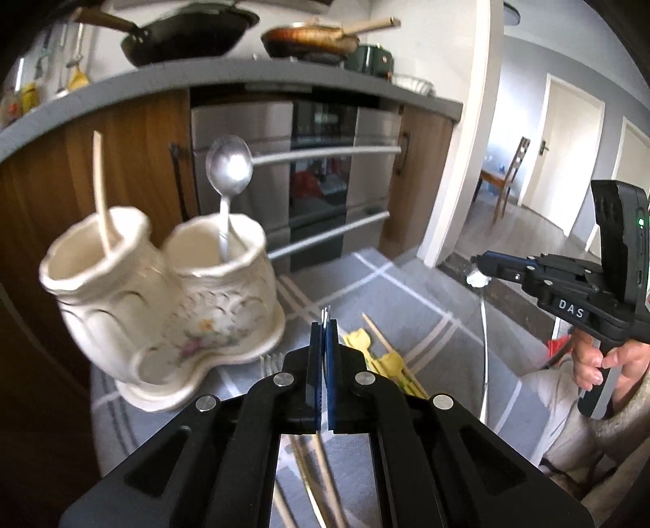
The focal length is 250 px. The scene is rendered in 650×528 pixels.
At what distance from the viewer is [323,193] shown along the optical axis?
61.0cm

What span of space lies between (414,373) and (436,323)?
0.082 metres

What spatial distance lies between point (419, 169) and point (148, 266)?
93.9 cm

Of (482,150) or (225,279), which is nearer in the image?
(225,279)

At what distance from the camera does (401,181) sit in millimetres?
814

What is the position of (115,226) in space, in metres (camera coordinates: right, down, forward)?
(-0.149, -0.030, 0.131)

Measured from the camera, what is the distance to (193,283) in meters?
0.146

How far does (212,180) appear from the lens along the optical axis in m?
0.193

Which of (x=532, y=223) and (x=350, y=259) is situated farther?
(x=532, y=223)

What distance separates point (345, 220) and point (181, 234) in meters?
0.583

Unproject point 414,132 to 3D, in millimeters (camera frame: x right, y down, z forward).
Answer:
(302, -459, 716)

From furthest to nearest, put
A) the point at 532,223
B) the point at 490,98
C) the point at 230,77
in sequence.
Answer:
the point at 532,223, the point at 490,98, the point at 230,77

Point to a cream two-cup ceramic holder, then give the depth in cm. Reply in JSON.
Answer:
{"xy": [163, 301], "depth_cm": 13.0}

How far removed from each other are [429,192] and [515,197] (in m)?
2.845

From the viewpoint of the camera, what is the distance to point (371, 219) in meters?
0.724

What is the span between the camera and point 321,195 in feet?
1.991

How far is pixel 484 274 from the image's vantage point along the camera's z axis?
0.187 metres

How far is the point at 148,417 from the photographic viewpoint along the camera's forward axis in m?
0.154

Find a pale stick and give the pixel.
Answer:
[102, 191]

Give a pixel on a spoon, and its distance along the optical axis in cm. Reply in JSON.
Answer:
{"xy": [228, 169], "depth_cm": 18.9}
